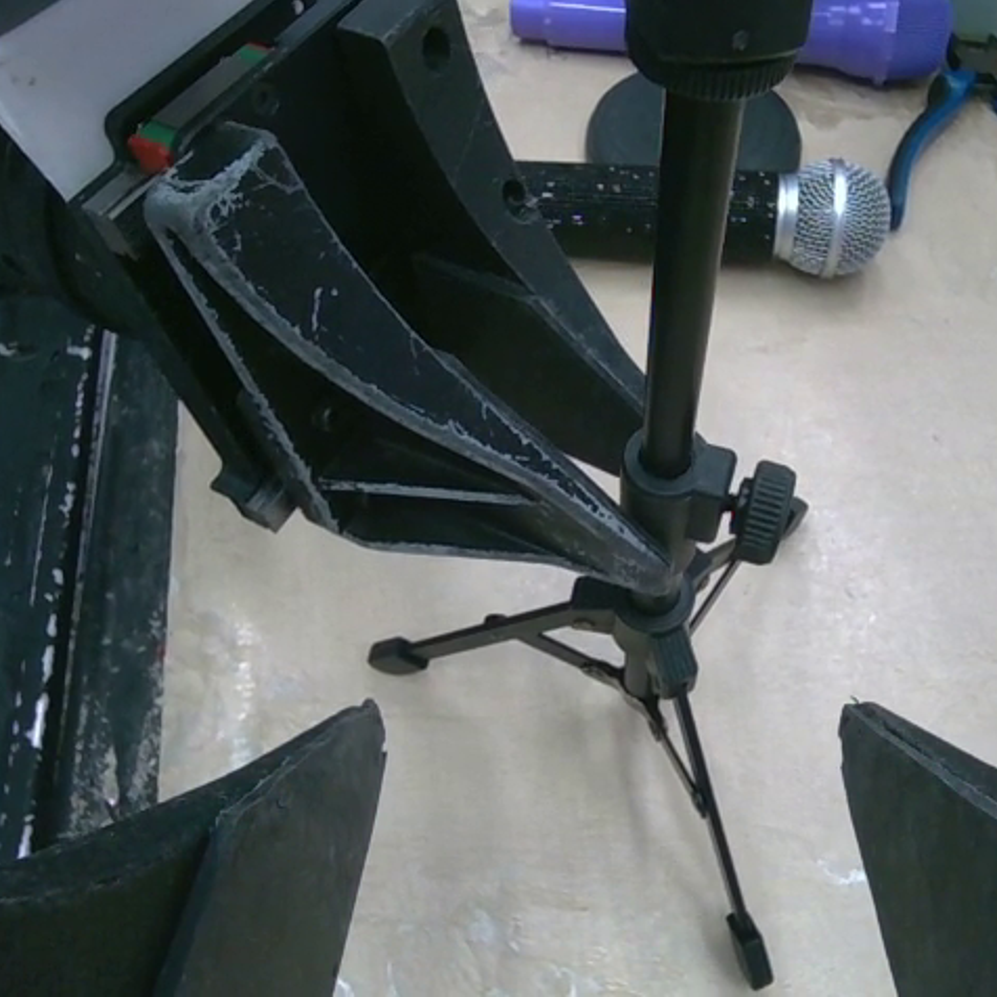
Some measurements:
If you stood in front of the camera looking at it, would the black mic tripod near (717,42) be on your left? yes
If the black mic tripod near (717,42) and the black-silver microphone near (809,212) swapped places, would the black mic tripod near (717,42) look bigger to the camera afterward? no
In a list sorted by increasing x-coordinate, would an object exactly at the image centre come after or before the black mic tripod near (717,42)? before
